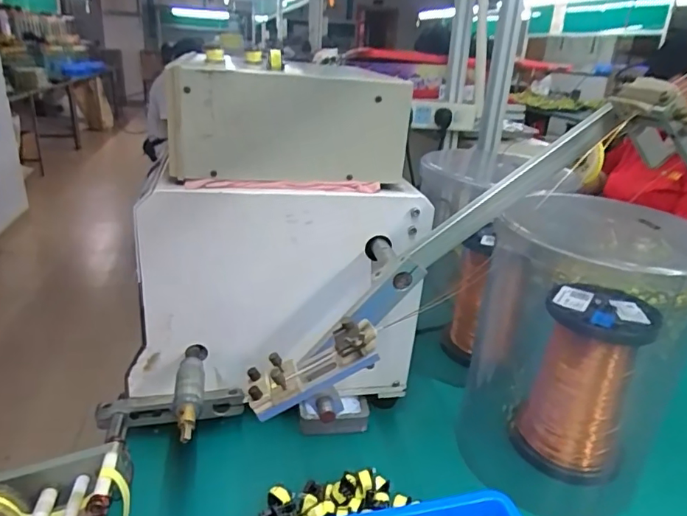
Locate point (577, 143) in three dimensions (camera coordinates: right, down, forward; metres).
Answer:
(0.229, -0.112, 0.493)

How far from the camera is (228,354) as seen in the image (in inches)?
23.20

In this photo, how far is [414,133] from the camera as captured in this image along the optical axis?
1062 mm

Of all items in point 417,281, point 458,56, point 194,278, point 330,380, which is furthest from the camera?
point 458,56

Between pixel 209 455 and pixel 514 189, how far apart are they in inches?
18.46

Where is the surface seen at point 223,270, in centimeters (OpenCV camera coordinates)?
(-13.5, 1.5, 56.9)

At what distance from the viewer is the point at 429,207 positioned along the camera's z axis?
566 millimetres

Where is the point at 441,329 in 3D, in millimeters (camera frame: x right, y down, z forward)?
(167, 122, 862)

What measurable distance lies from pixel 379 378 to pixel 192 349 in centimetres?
23.7

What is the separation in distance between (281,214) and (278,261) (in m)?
0.061

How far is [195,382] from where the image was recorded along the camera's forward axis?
1.662ft

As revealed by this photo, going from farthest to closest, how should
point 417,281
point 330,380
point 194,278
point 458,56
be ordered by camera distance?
point 458,56 > point 194,278 > point 417,281 > point 330,380

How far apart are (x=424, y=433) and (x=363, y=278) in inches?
9.54

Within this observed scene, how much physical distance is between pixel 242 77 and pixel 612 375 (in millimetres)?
498

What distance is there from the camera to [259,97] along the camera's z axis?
1.621ft

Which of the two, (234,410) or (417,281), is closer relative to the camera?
(417,281)

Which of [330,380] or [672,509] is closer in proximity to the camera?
[330,380]

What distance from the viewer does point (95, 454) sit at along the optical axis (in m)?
0.490

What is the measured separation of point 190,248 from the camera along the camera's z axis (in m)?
0.552

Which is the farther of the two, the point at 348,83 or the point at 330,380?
the point at 348,83

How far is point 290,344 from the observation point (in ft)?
1.978

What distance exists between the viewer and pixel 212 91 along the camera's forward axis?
1.543 ft

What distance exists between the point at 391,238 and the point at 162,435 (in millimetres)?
358
